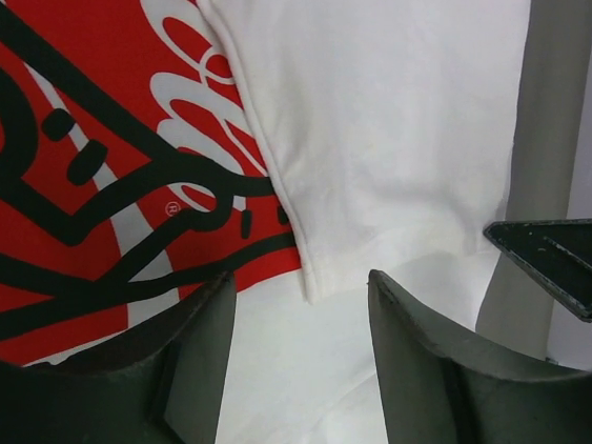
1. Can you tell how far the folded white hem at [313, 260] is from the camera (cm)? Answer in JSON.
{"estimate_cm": 19.3}
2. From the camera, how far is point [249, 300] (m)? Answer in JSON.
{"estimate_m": 0.171}
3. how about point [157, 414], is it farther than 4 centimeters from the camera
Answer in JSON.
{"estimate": true}
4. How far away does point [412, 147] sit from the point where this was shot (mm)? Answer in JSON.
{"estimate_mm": 229}
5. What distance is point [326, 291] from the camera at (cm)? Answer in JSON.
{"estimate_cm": 20.4}
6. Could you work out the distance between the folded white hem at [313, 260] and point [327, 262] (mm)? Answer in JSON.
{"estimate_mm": 10}
